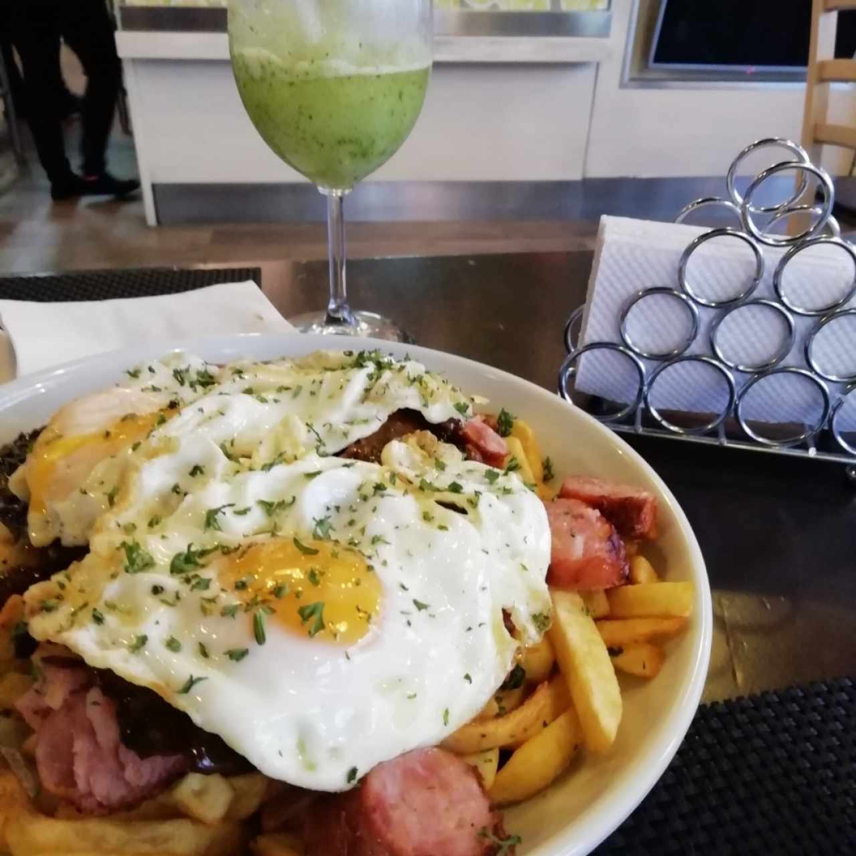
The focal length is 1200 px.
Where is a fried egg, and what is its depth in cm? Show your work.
Pixel: (307, 568)
Endpoints: (37, 584), (543, 580)
Size in the image = √((543 − 37)² + (584 − 580)²) = 506 px
Physical size ≈ 12.8 cm
Depth = focal length × physical size / size in the image = 1200 × 12.8 / 506 = 30.4 cm
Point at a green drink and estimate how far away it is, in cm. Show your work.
Pixel: (330, 113)
Endpoints: (241, 94), (410, 128)
Size in the image = √((410 − 241)² + (128 − 94)²) = 172 px
Physical size ≈ 6.8 cm
Depth = focal length × physical size / size in the image = 1200 × 6.8 / 172 = 47.4 cm
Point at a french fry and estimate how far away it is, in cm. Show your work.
Pixel: (586, 669)
Endpoints: (560, 590), (608, 750)
Size in the image = √((608 − 560)² + (750 − 590)²) = 167 px
Physical size ≈ 4.3 cm
Depth = focal length × physical size / size in the image = 1200 × 4.3 / 167 = 30.9 cm
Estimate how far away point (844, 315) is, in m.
0.39
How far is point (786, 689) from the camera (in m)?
0.33
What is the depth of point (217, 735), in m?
0.28
